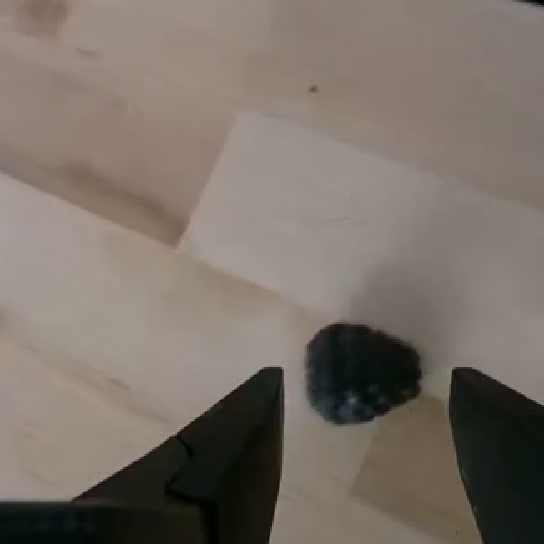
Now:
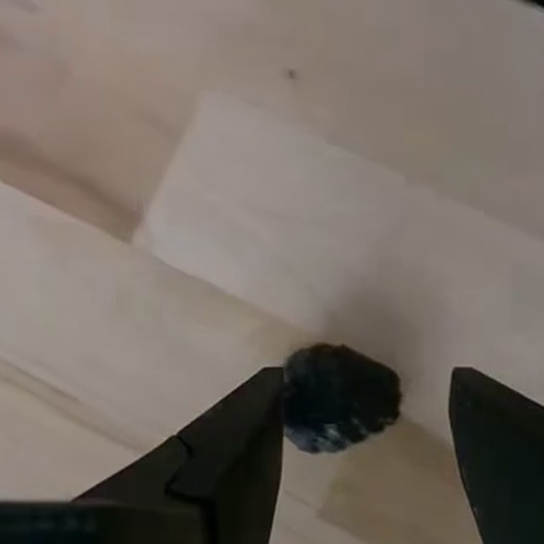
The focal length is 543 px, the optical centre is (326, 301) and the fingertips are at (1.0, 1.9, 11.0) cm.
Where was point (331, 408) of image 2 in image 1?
[352, 381]
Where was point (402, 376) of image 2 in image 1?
[422, 353]
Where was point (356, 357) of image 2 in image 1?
[376, 331]
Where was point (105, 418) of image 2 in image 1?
[154, 400]
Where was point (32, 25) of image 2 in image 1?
[94, 68]
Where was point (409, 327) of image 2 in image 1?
[430, 307]
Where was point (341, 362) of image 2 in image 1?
[361, 341]
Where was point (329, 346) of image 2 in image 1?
[351, 326]
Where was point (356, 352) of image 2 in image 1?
[376, 328]
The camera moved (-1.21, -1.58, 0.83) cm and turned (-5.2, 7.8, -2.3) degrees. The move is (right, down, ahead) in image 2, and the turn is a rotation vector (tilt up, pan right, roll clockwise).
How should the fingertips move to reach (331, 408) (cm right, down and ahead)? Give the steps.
In image 1: (352, 381)
Lens distortion: small
With the camera's turn undone = (352, 381) rotated by (5.2, -7.8, 2.3) degrees = (276, 331)
Disparity in y = 331 - 408 = -77 px
Pixels from centre = 331 - 301 = 30 px
Depth = (focal length × move down - pixels from centre × move ahead) / disparity = (543 × (-1.58) - 30 × 0.83) / (-77) = (-857.94 - 24.9) / (-77) = -882.84 / (-77) = 11.5 cm
Right of the camera = (x - centre x) × depth / focal length = (331 - 326) × 11.5 / 543 = 0.1 cm
Down from the camera = (y - centre y) × depth / focal length = (408 - 301) × 11.5 / 543 = 2.3 cm
From the fingertips = (right, down, depth) - fingertips = (0.1, 2.3, 11.5) - (1.0, 1.9, 11.0) = (-0.9, 0.4, 0.5) cm
Between the fingers? yes
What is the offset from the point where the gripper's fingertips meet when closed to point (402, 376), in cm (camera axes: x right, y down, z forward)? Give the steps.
In image 1: (422, 353)
Lens distortion: small
With the camera's turn undone = (422, 353) rotated by (5.2, -7.8, 2.3) degrees = (346, 305)
Disparity in y = 305 - 376 = -71 px
Pixels from centre = 305 - 301 = 4 px
Depth = (focal length × move down - pixels from centre × move ahead) / disparity = (543 × (-1.58) - 4 × 0.83) / (-71) = (-857.94 - 3.32) / (-71) = -861.26 / (-71) = 12.1 cm
Right of the camera = (x - centre x) × depth / focal length = (402 - 326) × 12.1 / 543 = 1.7 cm
Down from the camera = (y - centre y) × depth / focal length = (376 - 301) × 12.1 / 543 = 1.7 cm
From the fingertips = (right, down, depth) - fingertips = (1.7, 1.7, 12.1) - (1.0, 1.9, 11.0) = (0.7, -0.2, 1.1) cm
Between the fingers? maybe
